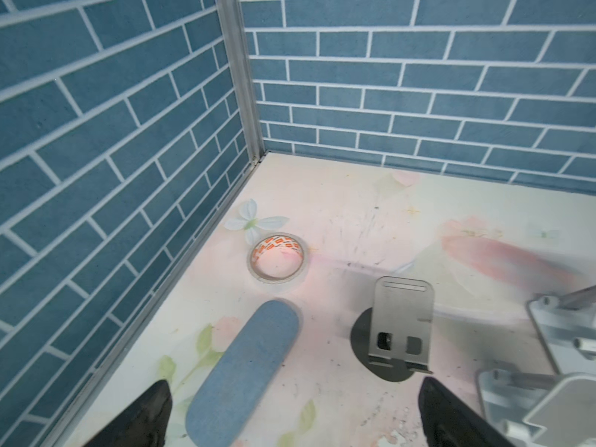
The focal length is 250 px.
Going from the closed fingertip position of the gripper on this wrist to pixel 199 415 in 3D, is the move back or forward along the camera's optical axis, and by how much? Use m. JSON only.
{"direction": "forward", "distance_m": 0.147}

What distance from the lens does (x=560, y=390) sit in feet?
0.560

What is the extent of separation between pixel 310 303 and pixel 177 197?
0.291 meters

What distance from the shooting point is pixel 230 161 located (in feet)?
1.925

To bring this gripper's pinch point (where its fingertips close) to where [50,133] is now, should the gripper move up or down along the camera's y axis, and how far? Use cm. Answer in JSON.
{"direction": "up", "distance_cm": 14.5}

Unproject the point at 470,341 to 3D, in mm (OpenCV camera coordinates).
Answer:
(210, 135, 299)

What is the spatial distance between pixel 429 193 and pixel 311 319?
32.7 cm

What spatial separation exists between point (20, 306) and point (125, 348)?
14.6 centimetres

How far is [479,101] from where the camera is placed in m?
0.455

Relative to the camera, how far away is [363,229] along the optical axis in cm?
43.4

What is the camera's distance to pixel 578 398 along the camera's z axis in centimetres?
16.4

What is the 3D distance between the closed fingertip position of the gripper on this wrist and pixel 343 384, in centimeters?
22.4

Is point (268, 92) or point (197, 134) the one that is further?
point (268, 92)

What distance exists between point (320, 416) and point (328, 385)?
0.030 meters

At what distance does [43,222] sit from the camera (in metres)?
0.261

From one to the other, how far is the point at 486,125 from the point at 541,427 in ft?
1.478

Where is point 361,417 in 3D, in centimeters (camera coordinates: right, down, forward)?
(6.8, 19.2, 25.2)

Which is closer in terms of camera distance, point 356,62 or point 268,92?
point 356,62

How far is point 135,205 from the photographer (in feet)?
1.197

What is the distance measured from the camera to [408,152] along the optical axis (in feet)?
1.827

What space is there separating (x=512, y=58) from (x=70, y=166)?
61.7 cm

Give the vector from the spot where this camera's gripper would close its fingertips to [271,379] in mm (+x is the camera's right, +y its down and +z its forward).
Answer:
(-29, 114, 192)

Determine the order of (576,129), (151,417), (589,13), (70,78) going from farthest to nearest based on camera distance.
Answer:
(576,129) > (589,13) > (70,78) > (151,417)

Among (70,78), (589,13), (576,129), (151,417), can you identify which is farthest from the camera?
(576,129)

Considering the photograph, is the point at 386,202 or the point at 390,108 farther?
the point at 390,108

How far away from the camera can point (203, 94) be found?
469mm

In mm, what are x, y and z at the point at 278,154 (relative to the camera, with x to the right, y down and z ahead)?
(-49, -152, 616)
